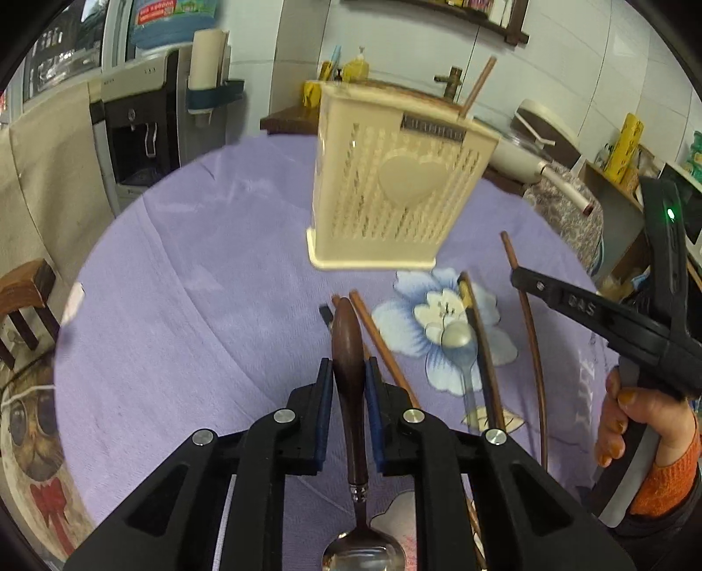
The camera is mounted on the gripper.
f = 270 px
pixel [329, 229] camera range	217 millimetres
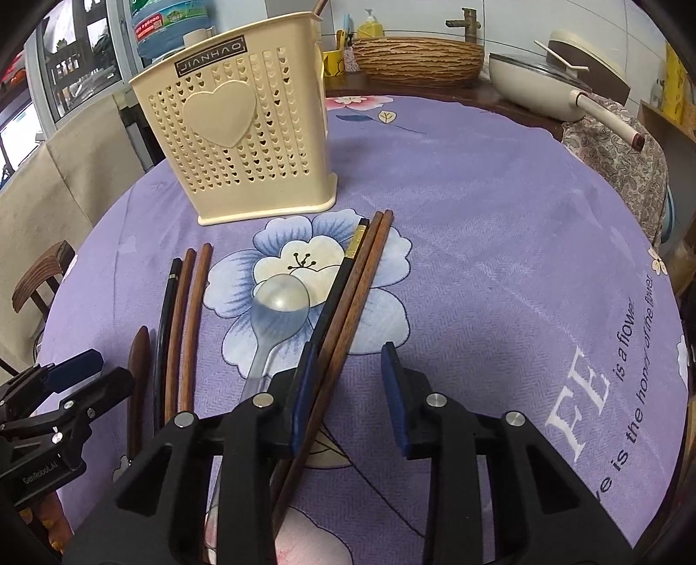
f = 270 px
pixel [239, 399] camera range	122 millimetres
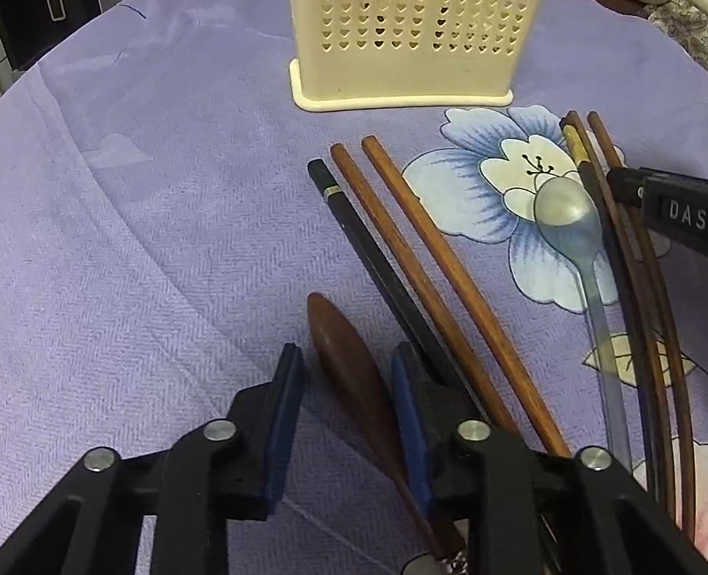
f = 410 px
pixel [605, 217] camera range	169 millimetres
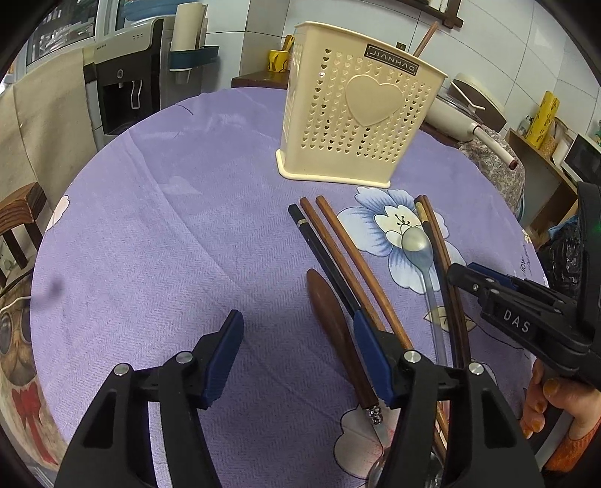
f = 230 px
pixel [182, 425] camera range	42 millimetres
